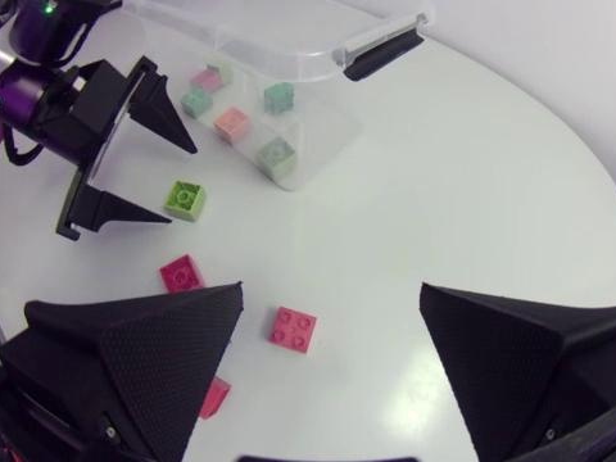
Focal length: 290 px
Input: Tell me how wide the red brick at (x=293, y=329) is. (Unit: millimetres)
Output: About 32 mm.
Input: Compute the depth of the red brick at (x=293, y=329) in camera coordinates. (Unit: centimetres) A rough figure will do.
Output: About 22 cm.
